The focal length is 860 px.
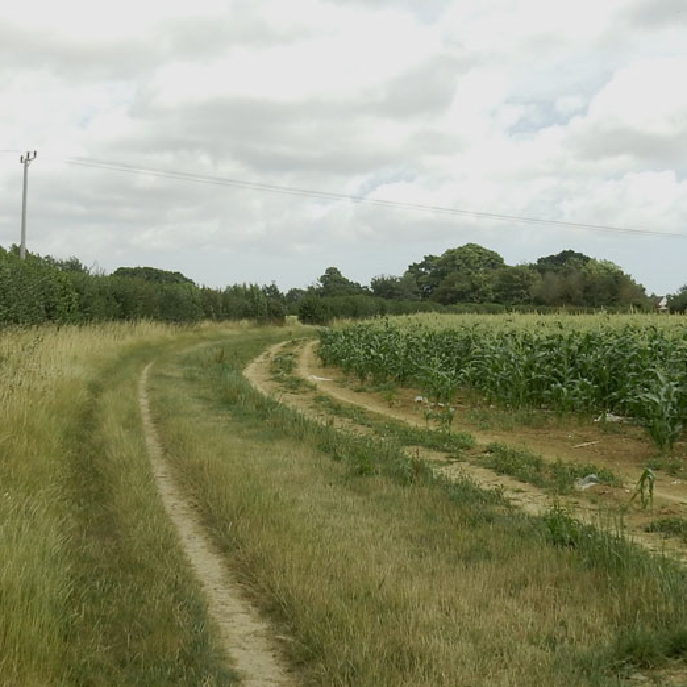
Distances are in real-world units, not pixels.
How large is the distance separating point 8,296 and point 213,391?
10.5 meters

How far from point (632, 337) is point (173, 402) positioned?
394 inches

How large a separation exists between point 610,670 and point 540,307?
23.3 meters

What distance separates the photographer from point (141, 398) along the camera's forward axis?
20.7 m

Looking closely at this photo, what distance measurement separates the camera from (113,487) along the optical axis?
10522 millimetres

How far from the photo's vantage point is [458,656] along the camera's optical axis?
18.1 ft

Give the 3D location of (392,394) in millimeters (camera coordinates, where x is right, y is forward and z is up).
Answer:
(1295, 22785, -1313)

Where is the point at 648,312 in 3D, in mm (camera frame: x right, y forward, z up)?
(6756, 19120, 706)

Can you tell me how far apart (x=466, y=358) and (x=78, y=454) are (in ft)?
41.2

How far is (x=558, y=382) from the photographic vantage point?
1797 cm

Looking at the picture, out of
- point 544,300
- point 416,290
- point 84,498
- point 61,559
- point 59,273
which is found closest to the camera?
point 61,559

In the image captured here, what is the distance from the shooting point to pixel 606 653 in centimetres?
566

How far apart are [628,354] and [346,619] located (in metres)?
11.4

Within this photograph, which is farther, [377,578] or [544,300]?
[544,300]

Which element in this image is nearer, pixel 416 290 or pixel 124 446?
pixel 124 446

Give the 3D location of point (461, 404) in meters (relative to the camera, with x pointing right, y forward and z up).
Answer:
(2.77, 20.39, -1.42)

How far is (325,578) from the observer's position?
278 inches

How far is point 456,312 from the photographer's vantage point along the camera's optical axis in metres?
48.7

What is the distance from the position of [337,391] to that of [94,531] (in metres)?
16.2

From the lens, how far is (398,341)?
2812cm

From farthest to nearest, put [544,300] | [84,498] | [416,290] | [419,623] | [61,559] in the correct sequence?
[416,290] → [544,300] → [84,498] → [61,559] → [419,623]

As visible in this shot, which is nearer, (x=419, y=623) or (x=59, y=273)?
(x=419, y=623)

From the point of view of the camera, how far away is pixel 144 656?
5.89 meters
